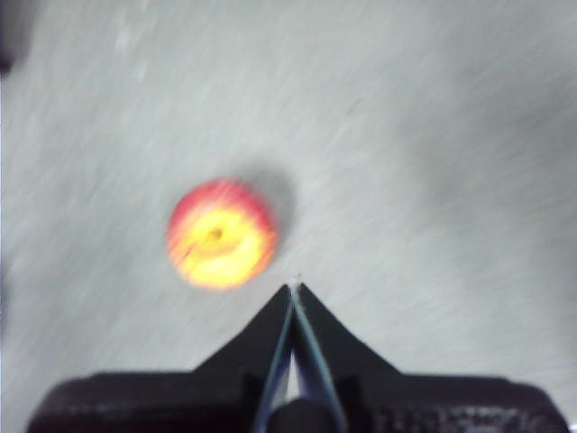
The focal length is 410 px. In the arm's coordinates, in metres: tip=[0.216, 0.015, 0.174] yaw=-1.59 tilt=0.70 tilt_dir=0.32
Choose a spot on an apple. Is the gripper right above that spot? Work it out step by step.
Apple: pixel (221, 234)
Going straight down, the gripper lands at: (356, 315)
Offset right in the picture ~ -0.080 m
Offset up in the picture ~ 0.050 m
Picture right, in the arm's axes = (cos(yaw), sin(yaw)) = (cos(-1.59), sin(-1.59)) = (-0.019, -1.000)
Picture up, in the arm's axes = (-sin(yaw), cos(yaw)) = (1.000, -0.019)
Move = offset right * picture right + offset up * picture up = -0.080 * (-0.019, -1.000) + 0.050 * (1.000, -0.019) = (0.052, 0.079) m
Target = tip + move = (0.216, 0.015) + (0.052, 0.079) = (0.268, 0.094) m
Length of the move = sqrt(0.052**2 + 0.079**2) = 0.095 m
Lined up (within 0.02 m)? 0.095 >= 0.02, so no
